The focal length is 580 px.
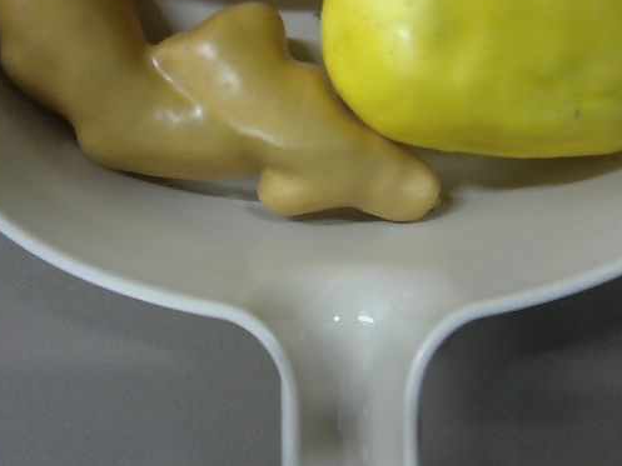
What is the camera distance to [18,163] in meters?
0.15

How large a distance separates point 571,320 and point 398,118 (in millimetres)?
92

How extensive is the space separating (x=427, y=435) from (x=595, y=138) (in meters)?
0.11

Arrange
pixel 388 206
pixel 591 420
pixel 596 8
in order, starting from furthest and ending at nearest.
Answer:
pixel 591 420
pixel 388 206
pixel 596 8

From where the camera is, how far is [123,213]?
15.7 cm

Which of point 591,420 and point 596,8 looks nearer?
point 596,8

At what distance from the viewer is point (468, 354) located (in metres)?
0.19

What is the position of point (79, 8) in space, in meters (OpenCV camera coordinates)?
(-0.060, -0.058, 0.148)

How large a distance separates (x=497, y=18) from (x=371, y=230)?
0.07 m

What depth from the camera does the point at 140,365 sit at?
187 mm

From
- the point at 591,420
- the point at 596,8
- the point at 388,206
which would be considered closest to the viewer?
the point at 596,8

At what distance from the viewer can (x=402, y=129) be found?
5.76 inches

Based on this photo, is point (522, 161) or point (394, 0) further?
point (522, 161)

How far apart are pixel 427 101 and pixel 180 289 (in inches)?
2.87

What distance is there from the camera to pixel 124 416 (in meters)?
0.19

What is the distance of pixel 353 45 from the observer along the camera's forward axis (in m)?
0.14

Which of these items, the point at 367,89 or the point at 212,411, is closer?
the point at 367,89

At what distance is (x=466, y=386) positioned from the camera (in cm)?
18.8

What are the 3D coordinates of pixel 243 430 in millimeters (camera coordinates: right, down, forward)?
(-22, 64, 190)

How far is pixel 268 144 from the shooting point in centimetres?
15.5

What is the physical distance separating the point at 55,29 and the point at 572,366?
0.18 metres

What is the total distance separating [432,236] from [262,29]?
2.89 inches

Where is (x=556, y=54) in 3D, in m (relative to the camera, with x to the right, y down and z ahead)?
(0.055, -0.040, 0.131)
